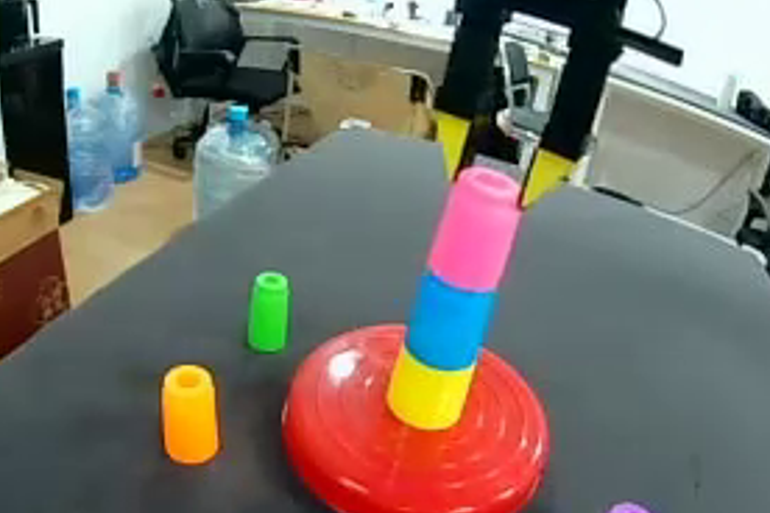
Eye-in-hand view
(1) Suppose the small orange hollow cylinder near 188,397 is centered in the frame; which way should the camera turn to center the yellow cylinder near 428,397 instead, left or right?
Solution: right
(2) Filling the blank in 'the small orange hollow cylinder near 188,397 is to the ___ of the yellow cylinder near 428,397', which word makes it true, right or left?
Solution: left
(3) Suppose the image is a map with north at the bottom. Is the pink plastic cylinder near 478,224 north of the small orange hollow cylinder near 188,397?
Solution: no
